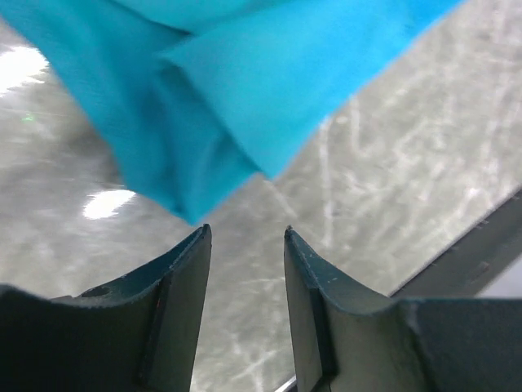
How far in front of the tool tip does the teal cloth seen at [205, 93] sit along the gripper's pointing direction, ignoring sideways offset? Answer: Around 6.2 cm
lateral delta fingertips to the teal cloth Answer: Left: 2.2 cm
